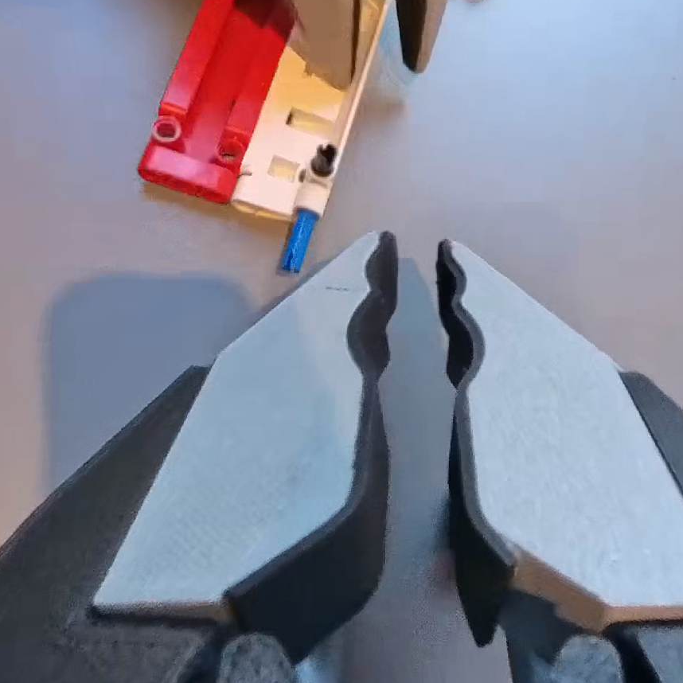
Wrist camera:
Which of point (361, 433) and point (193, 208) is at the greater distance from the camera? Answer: point (193, 208)
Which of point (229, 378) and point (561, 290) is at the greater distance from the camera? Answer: point (561, 290)
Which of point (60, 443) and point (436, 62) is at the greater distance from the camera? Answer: point (436, 62)
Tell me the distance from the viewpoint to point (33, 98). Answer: approx. 17 centimeters
